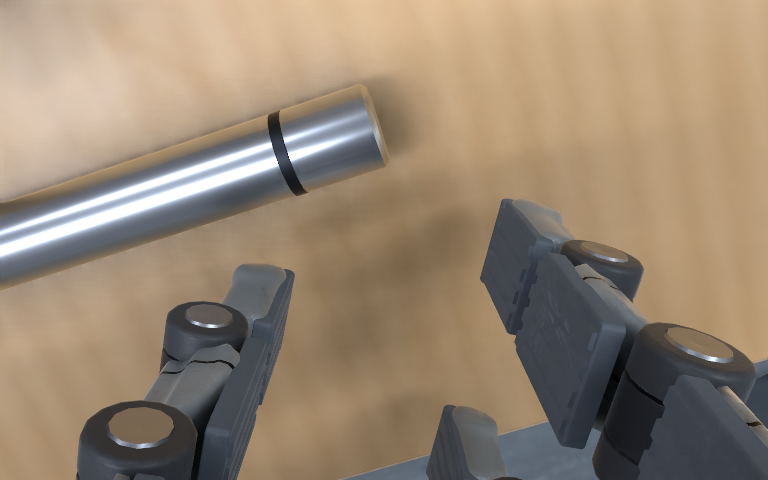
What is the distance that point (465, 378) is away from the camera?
193 millimetres

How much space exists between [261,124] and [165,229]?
0.033 meters

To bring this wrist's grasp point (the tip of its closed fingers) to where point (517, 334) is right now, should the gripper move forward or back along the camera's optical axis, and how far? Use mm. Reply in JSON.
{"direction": "back", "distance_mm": 20}

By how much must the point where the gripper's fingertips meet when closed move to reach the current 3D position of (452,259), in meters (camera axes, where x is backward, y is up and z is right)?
(-0.037, 0.022, 0.020)

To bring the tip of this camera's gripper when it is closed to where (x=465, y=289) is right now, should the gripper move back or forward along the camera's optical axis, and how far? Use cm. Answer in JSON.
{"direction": "forward", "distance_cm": 4.0}

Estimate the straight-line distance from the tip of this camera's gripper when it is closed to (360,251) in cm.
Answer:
4.3

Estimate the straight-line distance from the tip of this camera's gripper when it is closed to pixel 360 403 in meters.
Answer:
0.054

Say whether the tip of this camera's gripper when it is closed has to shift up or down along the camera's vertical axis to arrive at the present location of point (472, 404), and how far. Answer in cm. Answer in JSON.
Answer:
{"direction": "down", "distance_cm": 2.0}

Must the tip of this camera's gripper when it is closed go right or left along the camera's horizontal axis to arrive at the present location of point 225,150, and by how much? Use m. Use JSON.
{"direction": "left", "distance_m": 0.034}

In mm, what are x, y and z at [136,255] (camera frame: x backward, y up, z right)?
(-180, -4, -65)

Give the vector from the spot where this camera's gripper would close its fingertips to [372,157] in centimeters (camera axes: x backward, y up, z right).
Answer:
(-0.9, 4.5, -0.1)

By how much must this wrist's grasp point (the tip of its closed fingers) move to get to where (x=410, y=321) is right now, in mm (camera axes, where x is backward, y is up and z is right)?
(-42, 5, 9)

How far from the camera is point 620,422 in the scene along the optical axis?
0.298 ft

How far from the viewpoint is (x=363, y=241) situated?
0.179 m

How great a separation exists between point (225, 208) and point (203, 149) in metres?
0.014

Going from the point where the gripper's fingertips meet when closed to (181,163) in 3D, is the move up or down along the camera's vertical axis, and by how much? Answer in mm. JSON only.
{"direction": "up", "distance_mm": 44}

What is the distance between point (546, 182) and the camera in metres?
0.175

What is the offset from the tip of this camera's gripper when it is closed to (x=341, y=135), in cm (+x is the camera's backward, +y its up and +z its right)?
(-0.6, 5.0, -0.8)

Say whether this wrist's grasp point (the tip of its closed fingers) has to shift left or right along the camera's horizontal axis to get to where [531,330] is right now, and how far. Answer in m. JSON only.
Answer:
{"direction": "right", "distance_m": 0.027}

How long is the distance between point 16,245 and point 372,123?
8.6 centimetres
